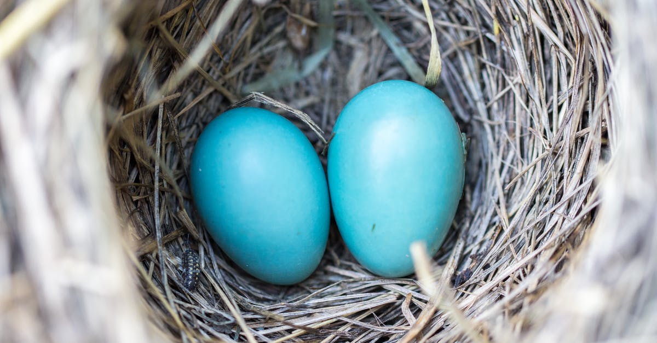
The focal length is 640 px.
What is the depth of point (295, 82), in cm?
11.6
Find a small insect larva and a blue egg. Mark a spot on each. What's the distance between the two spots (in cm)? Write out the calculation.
Small insect larva: at (190, 269), depth ~ 9.6 cm
Blue egg: at (395, 175), depth ~ 9.0 cm
Offset across the image ~ 3.3 cm
Depth offset = 9.6 - 9.0 = 0.6 cm
Straight-line distance = sqrt(offset across the image**2 + depth offset**2) = sqrt(3.3**2 + 0.6**2) = 3.4 cm
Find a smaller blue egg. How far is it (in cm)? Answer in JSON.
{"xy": [262, 193], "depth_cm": 9.1}
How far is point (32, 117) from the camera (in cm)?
7.0
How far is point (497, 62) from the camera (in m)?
0.105
